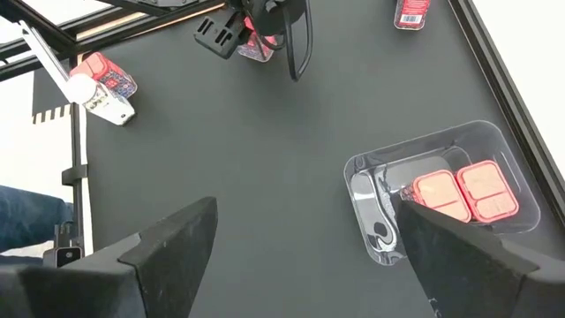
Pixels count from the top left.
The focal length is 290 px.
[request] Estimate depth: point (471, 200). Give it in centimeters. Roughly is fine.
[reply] Point (471, 200) sits about 33 cm away.
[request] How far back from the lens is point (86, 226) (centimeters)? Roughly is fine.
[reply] Maybe 51 cm.
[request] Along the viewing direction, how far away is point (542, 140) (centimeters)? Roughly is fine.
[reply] Roughly 39 cm from the viewpoint.
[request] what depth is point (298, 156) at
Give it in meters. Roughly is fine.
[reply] 0.46 m, roughly.
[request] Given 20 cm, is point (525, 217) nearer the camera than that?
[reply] No
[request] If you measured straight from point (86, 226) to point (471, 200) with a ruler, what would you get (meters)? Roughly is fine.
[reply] It comes to 0.60 m.
